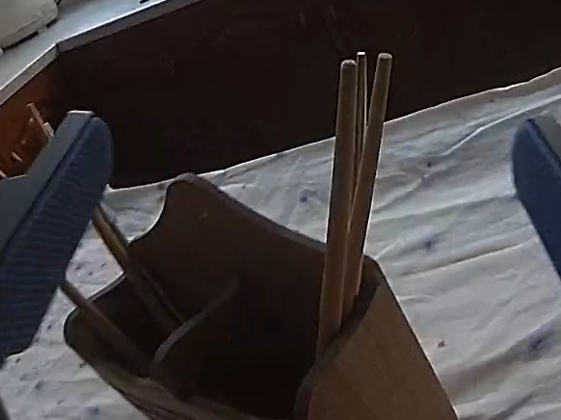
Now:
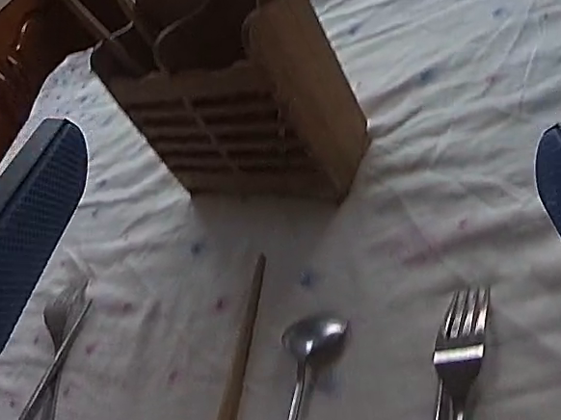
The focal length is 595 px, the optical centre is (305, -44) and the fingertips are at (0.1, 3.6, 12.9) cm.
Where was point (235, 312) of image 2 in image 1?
out of view
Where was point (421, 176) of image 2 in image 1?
out of view
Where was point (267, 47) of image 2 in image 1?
[336, 415]
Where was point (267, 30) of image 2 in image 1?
[336, 389]
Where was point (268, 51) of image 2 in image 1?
[337, 419]
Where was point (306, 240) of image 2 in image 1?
out of view
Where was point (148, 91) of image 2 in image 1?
[151, 395]
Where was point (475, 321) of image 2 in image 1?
out of view
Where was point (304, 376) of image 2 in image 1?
out of view
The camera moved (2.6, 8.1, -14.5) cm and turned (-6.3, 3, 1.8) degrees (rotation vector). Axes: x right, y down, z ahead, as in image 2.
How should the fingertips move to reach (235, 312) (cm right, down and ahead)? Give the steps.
Same point in image 1: out of view, so can't triangulate
Depth by eye ≈ 28.7 cm
Right of the camera ≈ -3.9 cm
Down from the camera ≈ 19.9 cm
From the fingertips = (right, down, depth) − fingertips = (-3.9, 19.9, 28.7) − (0.1, 3.6, 12.9) = (-4.0, 16.3, 15.8) cm
Between the fingers? no
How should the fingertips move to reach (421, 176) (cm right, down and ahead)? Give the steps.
Same point in image 1: out of view, so can't triangulate
Depth by eye ≈ 32.6 cm
Right of the camera ≈ 6.8 cm
Down from the camera ≈ 12.9 cm
From the fingertips = (right, down, depth) − fingertips = (6.8, 12.9, 32.6) − (0.1, 3.6, 12.9) = (6.7, 9.3, 19.7) cm
Between the fingers? no
